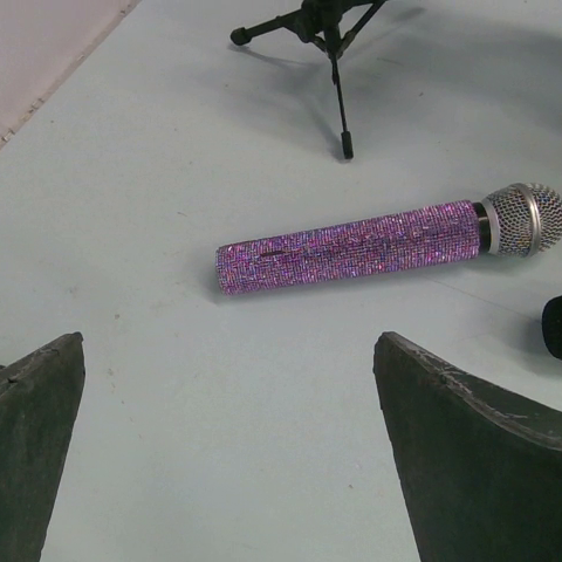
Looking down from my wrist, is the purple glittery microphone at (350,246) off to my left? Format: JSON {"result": false}
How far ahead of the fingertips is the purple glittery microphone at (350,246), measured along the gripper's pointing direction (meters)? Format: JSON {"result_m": 0.162}
